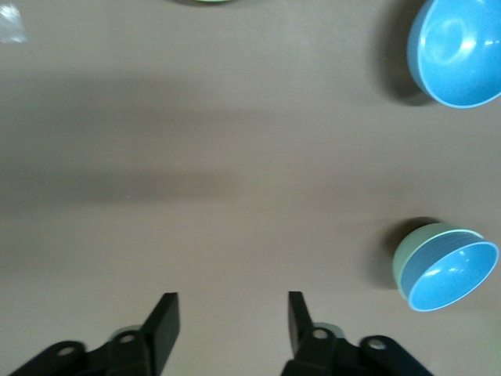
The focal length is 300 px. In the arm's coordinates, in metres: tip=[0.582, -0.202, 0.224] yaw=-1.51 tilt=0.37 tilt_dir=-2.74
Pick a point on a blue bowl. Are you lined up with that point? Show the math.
Blue bowl: pixel (455, 37)
Going straight down, the gripper lands at: (219, 163)
Offset right in the image ≈ 0.266 m
Offset up in the image ≈ 0.134 m
Image right, in the arm's axes = (cos(yaw), sin(yaw)) = (cos(-1.51), sin(-1.51)) = (0.061, -0.998)
Image up, in the arm's axes = (-sin(yaw), cos(yaw)) = (0.998, 0.061)
Move = offset right × image right + offset up × image up = 0.266 × (0.061, -0.998) + 0.134 × (0.998, 0.061) = (0.150, -0.257) m
Target = tip + move = (0.582, -0.202) + (0.150, -0.257) = (0.732, -0.459) m
Distance to move = √(0.150² + (-0.257)²) = 0.298 m
Lined up (within 0.02 m)? 0.298 ≥ 0.02, so no
